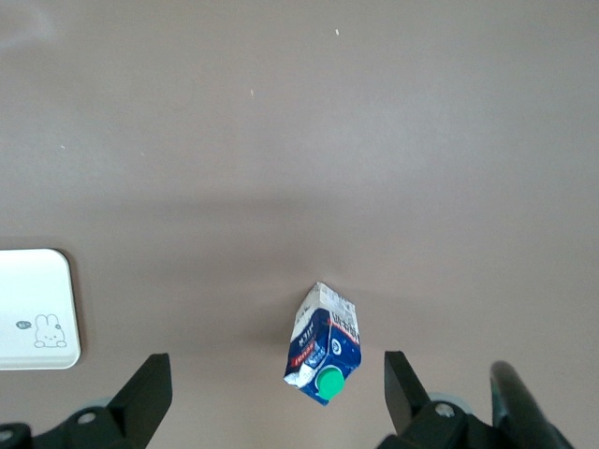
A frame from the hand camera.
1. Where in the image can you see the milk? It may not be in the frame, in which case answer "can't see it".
(x=327, y=349)
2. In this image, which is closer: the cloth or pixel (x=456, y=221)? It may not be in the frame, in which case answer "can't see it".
can't see it
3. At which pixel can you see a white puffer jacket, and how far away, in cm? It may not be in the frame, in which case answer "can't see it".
can't see it
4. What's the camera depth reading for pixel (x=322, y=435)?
Close to 65.0 cm.
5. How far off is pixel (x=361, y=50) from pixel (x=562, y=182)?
Roughly 37.5 cm.
